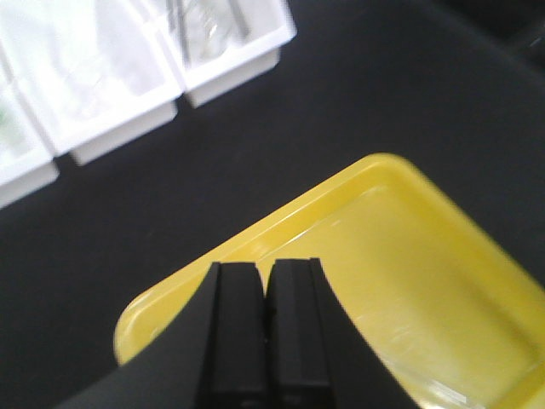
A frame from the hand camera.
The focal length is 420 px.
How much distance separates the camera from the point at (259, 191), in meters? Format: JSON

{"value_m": 0.472}

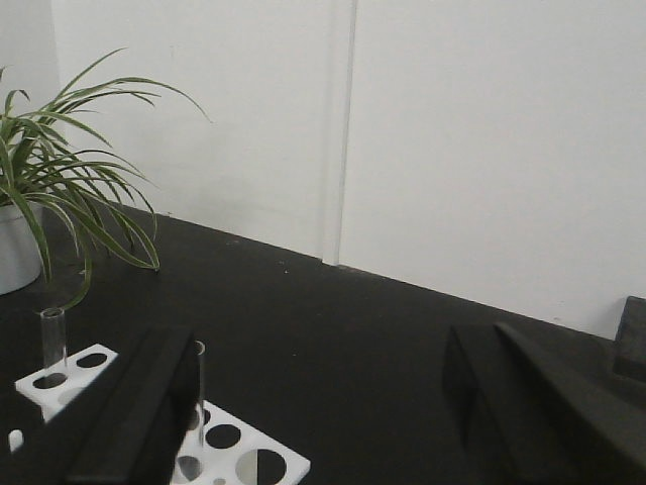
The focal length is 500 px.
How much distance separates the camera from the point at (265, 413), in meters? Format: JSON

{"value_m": 0.487}

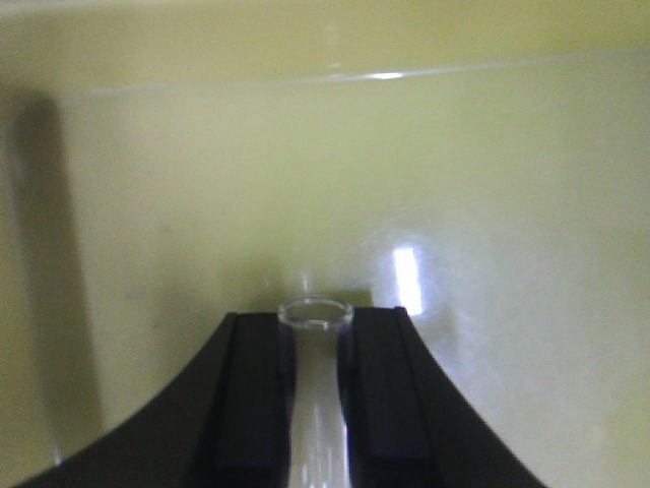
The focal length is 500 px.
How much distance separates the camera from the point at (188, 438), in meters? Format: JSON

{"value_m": 0.066}

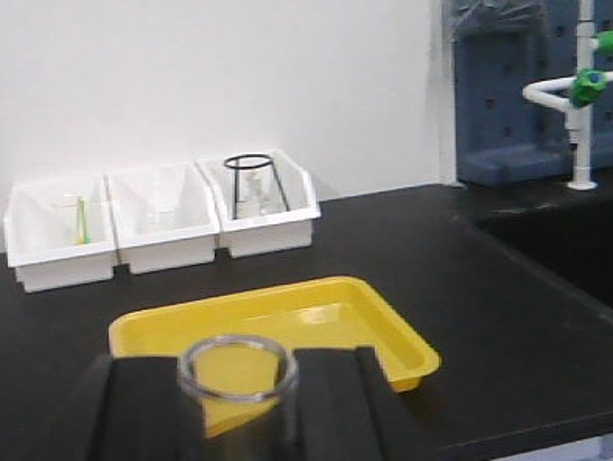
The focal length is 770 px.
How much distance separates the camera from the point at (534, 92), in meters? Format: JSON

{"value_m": 1.246}

